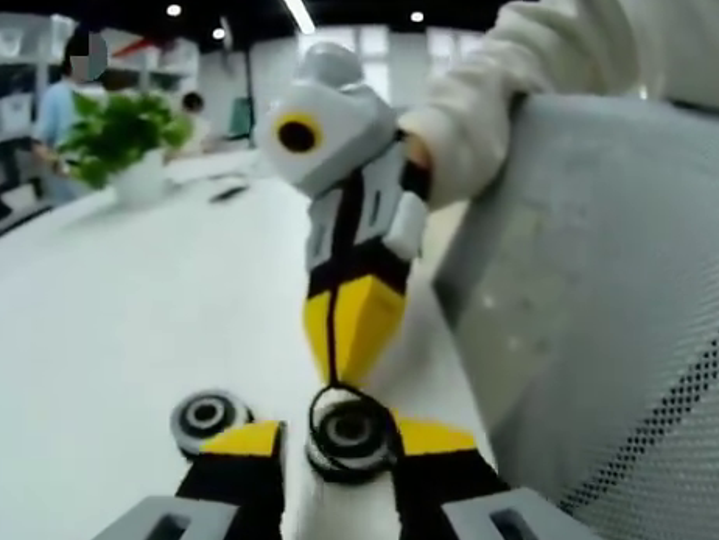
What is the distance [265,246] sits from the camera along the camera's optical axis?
38.5 cm

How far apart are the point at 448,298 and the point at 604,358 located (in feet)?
0.557

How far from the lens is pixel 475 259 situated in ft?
0.895

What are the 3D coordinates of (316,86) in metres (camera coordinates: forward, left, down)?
(0.163, 0.022, -0.102)

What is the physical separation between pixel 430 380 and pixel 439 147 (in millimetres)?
159

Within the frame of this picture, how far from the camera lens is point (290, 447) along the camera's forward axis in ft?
0.480

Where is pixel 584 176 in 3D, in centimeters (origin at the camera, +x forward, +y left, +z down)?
(17.4, -14.8, -5.9)

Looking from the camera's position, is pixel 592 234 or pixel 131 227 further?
pixel 131 227

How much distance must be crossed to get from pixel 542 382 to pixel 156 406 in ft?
0.755

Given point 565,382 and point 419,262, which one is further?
point 419,262

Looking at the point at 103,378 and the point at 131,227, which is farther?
the point at 131,227

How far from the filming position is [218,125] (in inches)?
170.77

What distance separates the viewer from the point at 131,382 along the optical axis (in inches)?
6.90

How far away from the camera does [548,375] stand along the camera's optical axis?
16.5 cm

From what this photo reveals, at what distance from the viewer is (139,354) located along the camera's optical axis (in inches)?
7.91

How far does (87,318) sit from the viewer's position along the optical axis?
237 mm

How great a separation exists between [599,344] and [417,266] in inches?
8.14

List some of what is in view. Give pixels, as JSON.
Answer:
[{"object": "rubber ring", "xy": [319, 400]}]
